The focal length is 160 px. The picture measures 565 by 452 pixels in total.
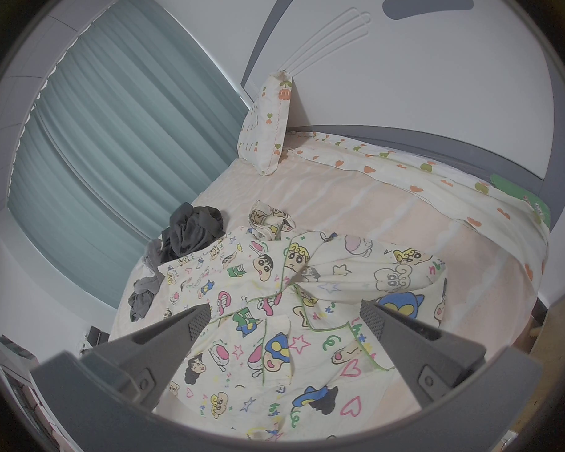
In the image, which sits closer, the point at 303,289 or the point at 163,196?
the point at 303,289

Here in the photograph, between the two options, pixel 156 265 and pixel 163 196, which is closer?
pixel 156 265

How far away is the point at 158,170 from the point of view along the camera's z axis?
119.9 cm

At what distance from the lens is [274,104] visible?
0.515 meters

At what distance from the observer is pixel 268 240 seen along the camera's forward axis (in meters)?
0.286

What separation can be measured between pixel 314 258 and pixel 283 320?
0.306 feet

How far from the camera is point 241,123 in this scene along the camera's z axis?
137.1cm

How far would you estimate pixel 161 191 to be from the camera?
1291 mm

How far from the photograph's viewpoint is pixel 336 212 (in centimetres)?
28.6

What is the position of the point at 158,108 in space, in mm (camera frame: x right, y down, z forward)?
(-1067, -1016, 954)

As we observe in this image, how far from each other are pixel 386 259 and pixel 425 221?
0.090m

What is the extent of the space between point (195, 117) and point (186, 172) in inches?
20.05

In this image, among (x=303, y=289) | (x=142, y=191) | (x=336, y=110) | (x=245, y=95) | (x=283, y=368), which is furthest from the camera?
(x=142, y=191)

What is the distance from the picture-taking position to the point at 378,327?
68 millimetres

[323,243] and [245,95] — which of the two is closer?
[323,243]

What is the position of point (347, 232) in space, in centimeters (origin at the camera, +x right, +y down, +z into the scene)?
(10.6, 1.0, 24.9)

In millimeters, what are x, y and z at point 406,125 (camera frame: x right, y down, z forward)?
(279, -225, 264)

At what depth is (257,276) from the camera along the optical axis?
10.71 inches

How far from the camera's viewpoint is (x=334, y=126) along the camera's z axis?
0.499m

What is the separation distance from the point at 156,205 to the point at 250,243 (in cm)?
157.2

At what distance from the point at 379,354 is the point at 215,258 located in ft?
1.320

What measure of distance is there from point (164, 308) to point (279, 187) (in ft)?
1.772

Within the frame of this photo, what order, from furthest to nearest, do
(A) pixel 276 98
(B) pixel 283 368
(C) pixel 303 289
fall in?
(A) pixel 276 98
(C) pixel 303 289
(B) pixel 283 368
